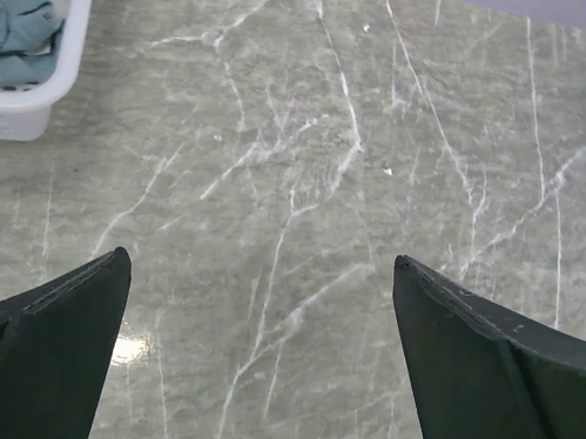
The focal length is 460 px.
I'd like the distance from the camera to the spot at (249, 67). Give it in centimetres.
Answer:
47.6 centimeters
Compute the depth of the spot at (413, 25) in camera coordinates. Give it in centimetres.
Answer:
58.4 centimeters
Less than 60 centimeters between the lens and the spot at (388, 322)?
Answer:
Yep
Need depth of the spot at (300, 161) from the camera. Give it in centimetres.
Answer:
44.8 centimeters
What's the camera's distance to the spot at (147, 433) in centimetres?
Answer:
31.9 centimeters
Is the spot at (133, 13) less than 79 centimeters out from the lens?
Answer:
Yep
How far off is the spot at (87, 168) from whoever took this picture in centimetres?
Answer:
38.0 centimeters
